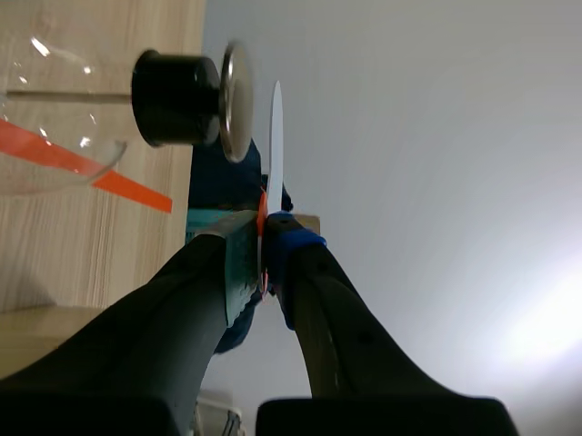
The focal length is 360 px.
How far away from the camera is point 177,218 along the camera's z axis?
494 millimetres

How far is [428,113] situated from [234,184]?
655mm

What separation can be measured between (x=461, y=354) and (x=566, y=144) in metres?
0.963

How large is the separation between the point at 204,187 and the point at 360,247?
2.523 feet

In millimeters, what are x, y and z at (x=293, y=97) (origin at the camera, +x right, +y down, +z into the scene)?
(-10, -327, 981)

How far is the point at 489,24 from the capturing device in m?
0.867

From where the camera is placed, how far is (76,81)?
272 millimetres

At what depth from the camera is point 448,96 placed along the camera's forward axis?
0.958 m

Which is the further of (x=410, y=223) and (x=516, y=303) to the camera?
(x=516, y=303)

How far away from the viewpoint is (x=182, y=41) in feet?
1.586

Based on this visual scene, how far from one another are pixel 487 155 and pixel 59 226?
1.079 m

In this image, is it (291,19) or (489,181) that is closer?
(291,19)

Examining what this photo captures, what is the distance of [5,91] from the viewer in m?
0.211

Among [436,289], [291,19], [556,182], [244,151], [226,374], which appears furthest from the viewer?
[226,374]

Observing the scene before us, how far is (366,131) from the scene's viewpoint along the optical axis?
1.018 metres

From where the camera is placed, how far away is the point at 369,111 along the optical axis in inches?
38.91

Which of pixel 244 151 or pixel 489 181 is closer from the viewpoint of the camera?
pixel 244 151

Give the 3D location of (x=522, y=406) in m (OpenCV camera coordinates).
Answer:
(1.110, 0.940, 1.727)

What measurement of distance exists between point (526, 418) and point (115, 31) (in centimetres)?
232.7

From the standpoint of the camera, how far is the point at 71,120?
0.267 metres

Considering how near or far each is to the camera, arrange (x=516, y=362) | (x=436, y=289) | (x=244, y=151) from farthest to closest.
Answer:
(x=516, y=362) → (x=436, y=289) → (x=244, y=151)

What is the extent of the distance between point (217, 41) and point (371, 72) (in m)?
0.410

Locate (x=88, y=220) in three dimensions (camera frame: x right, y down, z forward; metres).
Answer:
(-0.173, 0.004, 0.294)
